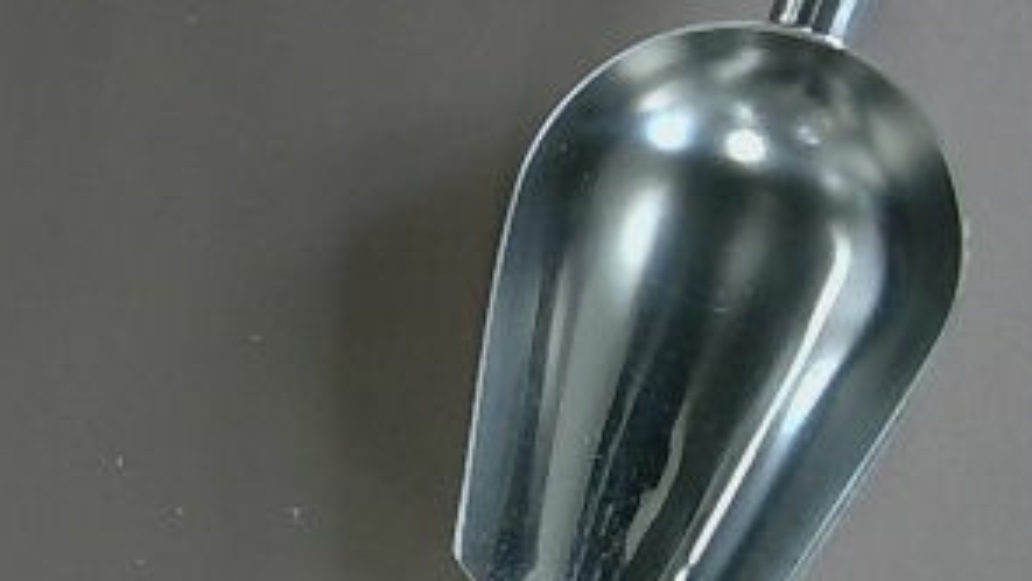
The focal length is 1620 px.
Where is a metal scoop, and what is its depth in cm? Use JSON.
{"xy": [729, 246], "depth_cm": 35.8}
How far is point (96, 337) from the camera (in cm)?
38.2
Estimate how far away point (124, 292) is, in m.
0.38
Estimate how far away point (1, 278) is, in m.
0.38
